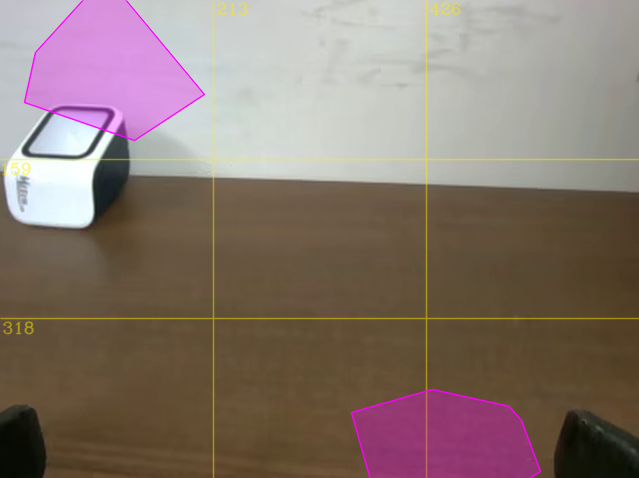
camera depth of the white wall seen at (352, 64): 57.7 centimetres
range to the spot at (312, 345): 37.6 centimetres
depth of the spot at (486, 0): 54.7 centimetres
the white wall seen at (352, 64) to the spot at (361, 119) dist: 6.3 centimetres
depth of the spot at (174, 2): 54.7 centimetres
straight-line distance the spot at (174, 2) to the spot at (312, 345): 39.4 centimetres
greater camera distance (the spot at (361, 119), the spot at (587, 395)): the spot at (361, 119)
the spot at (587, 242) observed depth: 52.6 centimetres
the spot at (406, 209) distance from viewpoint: 57.5 centimetres
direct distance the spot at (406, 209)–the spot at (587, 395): 27.7 centimetres
